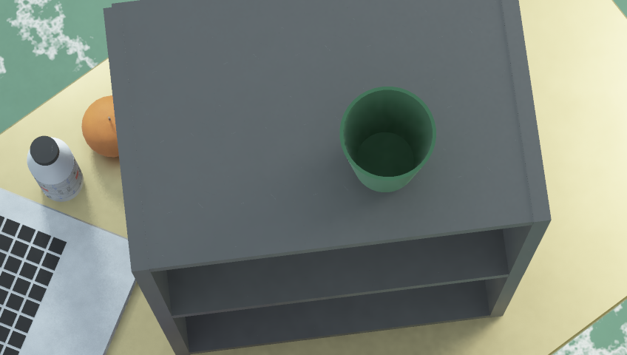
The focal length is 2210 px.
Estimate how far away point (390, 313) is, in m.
2.45
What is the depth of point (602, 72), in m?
2.53
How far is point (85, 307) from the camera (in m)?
2.46
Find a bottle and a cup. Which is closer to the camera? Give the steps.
Bottle: at (55, 168), depth ≈ 237.5 cm
Cup: at (387, 137), depth ≈ 193.2 cm
Compare the depths: 193.2 < 237.5
Closer: cup
